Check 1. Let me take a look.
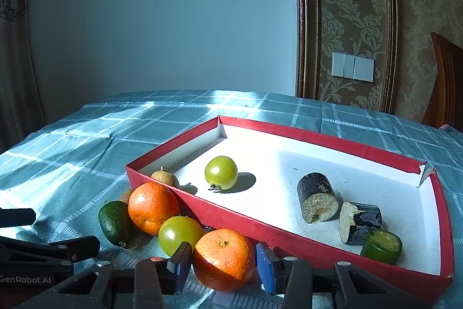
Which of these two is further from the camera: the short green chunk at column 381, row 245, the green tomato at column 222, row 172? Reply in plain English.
The green tomato is the more distant one.
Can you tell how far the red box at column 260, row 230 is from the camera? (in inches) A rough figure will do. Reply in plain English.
Around 7 inches.
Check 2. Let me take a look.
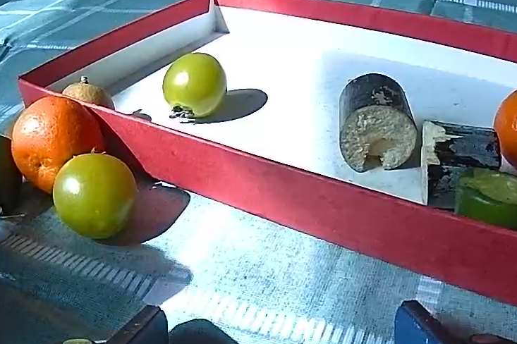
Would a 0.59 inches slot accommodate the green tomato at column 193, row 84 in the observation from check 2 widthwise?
no
